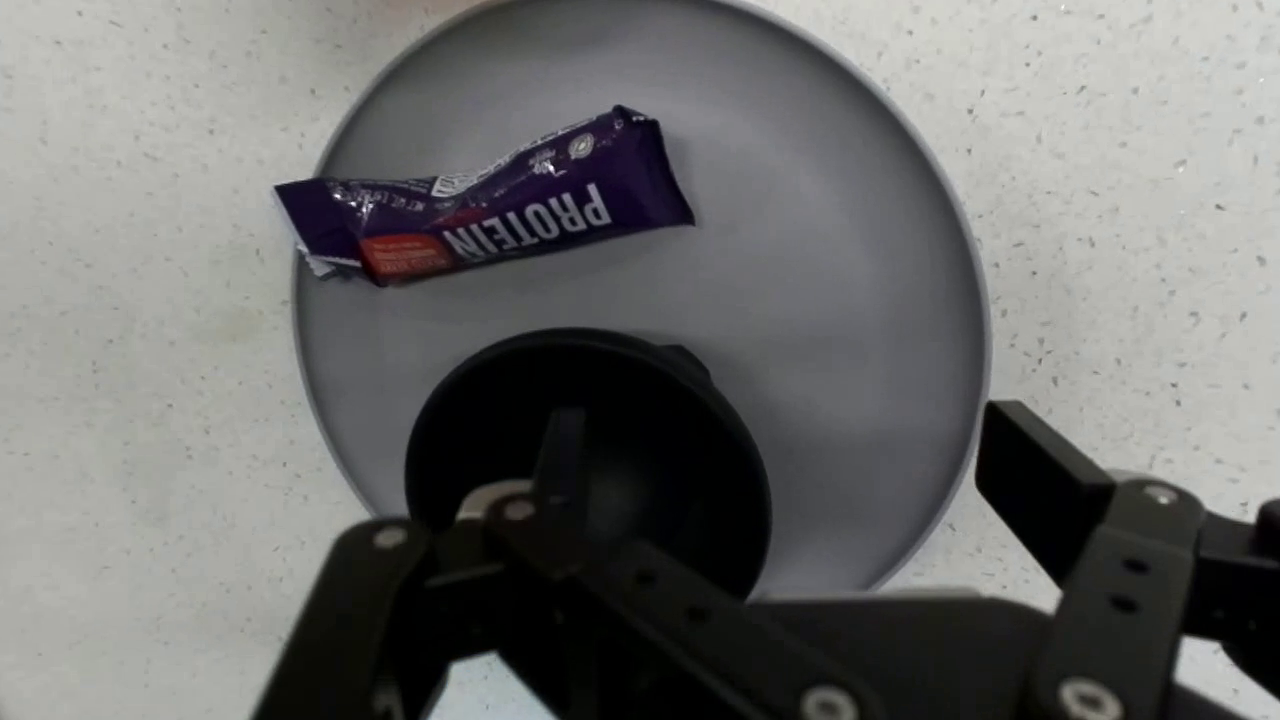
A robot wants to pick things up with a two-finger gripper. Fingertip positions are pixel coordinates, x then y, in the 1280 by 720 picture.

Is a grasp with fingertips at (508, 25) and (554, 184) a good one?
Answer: No

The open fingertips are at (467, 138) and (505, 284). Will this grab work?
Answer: Yes

